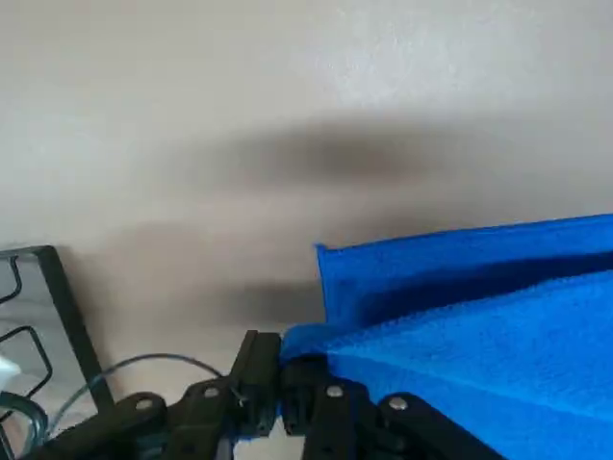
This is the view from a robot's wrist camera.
| estimated 3D distance, the spot at pixel (130, 408) to the spot at pixel (221, 215) (centimeters) | 13.0 |
| the spot at pixel (170, 207) camera depth (centimeters) | 21.8 |
| the spot at pixel (309, 110) depth estimate (centimeters) | 18.7 |
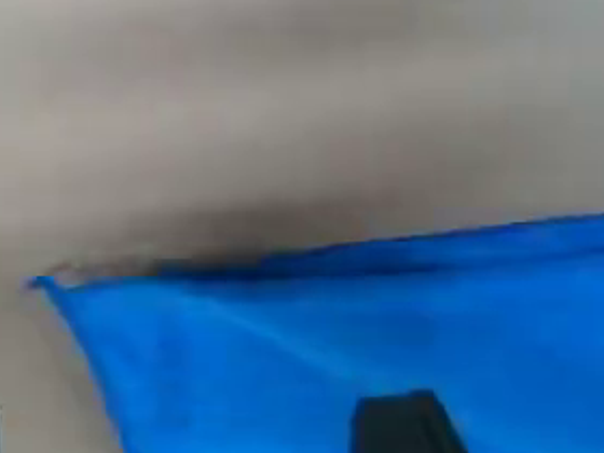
| estimated 3D distance, the spot at pixel (188, 130) to the spot at pixel (400, 287) (centimeters) | 9.5 |
| the spot at pixel (42, 413) camera depth (centimeters) | 34.0 |
| the spot at pixel (357, 382) depth estimate (centimeters) | 32.0 |
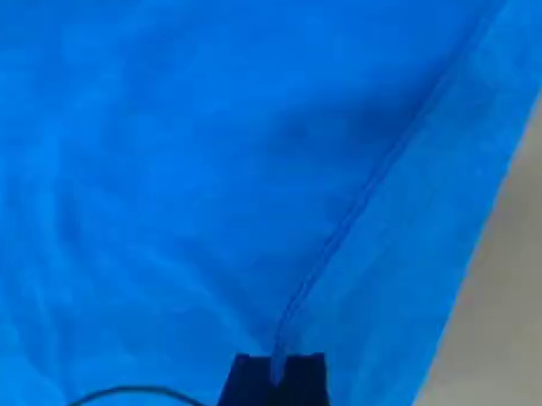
| estimated 3D distance, the spot at pixel (357, 297) to the spot at pixel (369, 52) (centimeters) | 15.6 |
| the spot at pixel (357, 297) camera depth (centimeters) | 30.2 |
| the spot at pixel (480, 46) depth estimate (centimeters) | 24.0 |
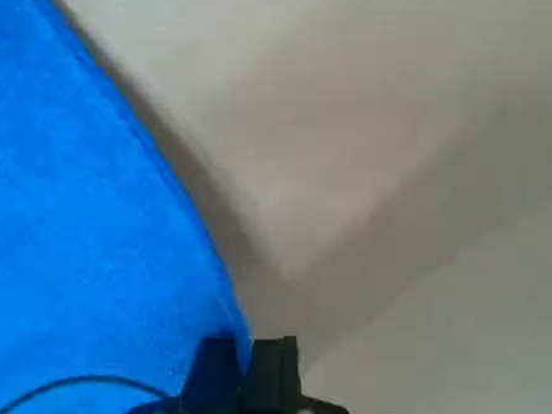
| estimated 3D distance, the spot at pixel (287, 192) to the spot at pixel (99, 141) (centimeters) | 6.8 |
| the spot at pixel (287, 192) camera depth (centimeters) | 17.6 |
| the spot at pixel (99, 141) depth estimate (centimeters) | 16.9 |
